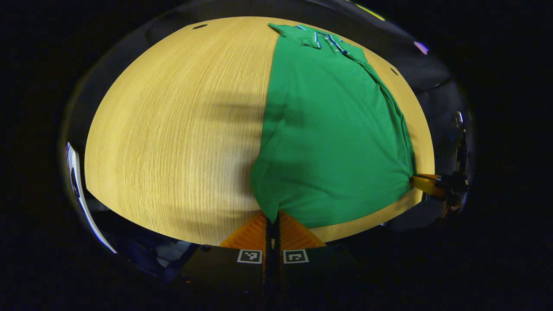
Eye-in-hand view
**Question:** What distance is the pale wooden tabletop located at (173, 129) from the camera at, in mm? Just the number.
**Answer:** 122

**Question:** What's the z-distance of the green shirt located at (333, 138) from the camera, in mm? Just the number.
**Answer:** 156

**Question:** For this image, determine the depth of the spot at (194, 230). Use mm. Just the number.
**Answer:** 113

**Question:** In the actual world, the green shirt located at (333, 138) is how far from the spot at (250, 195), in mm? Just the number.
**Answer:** 120

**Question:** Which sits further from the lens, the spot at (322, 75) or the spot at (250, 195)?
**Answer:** spot at (322, 75)

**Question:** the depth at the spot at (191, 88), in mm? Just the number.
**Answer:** 132

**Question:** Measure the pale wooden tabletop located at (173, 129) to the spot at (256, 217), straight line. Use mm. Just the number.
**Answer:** 142

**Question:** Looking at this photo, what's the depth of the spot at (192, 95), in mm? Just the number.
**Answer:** 131

